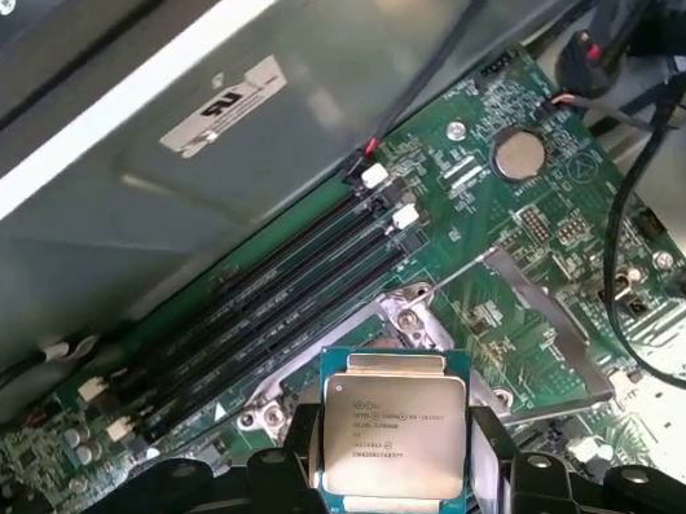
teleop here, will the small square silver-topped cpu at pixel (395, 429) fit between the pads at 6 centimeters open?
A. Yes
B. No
A
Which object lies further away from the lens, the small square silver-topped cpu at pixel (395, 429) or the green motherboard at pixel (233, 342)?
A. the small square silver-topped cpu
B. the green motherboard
B
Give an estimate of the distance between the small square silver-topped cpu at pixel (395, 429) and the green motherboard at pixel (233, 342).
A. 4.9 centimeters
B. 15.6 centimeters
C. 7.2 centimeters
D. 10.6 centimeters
D
